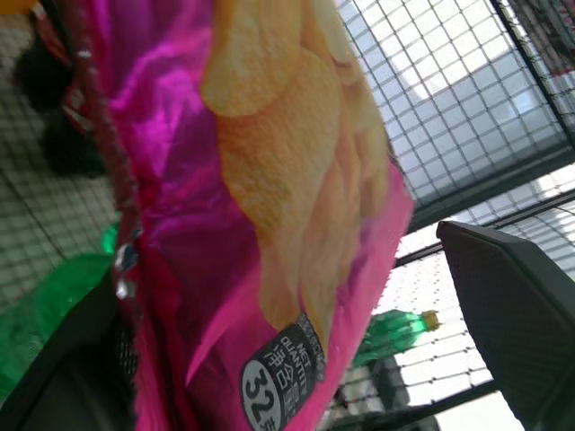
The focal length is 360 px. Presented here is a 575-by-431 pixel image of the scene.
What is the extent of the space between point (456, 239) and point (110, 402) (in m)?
0.09

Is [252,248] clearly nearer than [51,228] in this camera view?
Yes

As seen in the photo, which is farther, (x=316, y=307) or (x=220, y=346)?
(x=316, y=307)

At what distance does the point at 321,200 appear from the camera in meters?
0.11

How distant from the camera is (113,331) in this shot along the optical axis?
64 millimetres

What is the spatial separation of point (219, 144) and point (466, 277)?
0.07 metres

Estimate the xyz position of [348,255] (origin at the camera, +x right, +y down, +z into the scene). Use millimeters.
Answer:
(22, 14, 120)

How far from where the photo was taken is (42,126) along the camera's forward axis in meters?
0.34

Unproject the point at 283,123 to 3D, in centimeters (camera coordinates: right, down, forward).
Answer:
(0.0, -2.3, 9.1)

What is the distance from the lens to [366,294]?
13.1cm

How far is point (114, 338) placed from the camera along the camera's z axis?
0.210 ft

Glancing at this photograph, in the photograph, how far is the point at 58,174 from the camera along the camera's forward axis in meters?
0.34

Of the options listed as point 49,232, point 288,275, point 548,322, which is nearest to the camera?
point 548,322

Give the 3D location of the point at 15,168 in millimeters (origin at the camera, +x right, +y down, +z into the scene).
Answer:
(-232, -40, 304)

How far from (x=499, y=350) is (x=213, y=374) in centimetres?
6.0

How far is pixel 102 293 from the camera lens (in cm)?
6.7

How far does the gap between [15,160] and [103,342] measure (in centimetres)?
32.5

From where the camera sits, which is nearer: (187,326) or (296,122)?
(187,326)

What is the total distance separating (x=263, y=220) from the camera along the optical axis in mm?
82

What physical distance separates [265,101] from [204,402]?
0.219 feet

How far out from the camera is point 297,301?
0.09 m

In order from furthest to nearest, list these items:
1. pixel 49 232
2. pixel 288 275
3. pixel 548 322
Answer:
pixel 49 232, pixel 288 275, pixel 548 322

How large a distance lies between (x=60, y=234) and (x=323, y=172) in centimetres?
29.4
